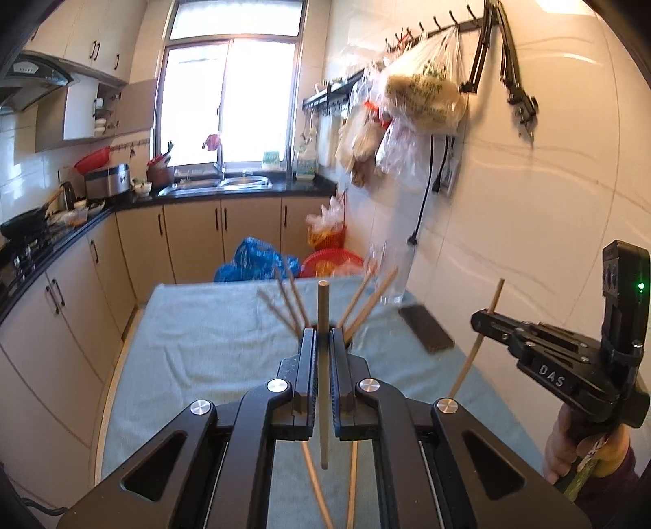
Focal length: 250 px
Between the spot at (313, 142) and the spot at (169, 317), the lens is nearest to the spot at (169, 317).
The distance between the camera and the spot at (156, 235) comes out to 1.281 m.
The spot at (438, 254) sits 0.732 m from the camera.
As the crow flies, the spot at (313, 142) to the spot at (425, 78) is 1.367 m.
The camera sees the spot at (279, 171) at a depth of 1.861 m.
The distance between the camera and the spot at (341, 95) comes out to 1.156 m.
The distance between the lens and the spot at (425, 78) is 0.444 m.
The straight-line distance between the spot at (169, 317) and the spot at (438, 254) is 0.768 m.
